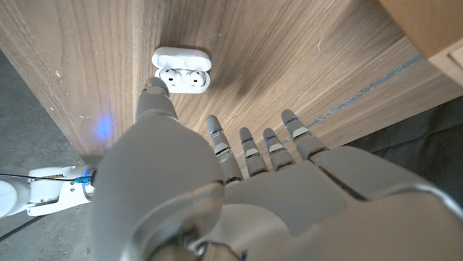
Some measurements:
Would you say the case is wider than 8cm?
no
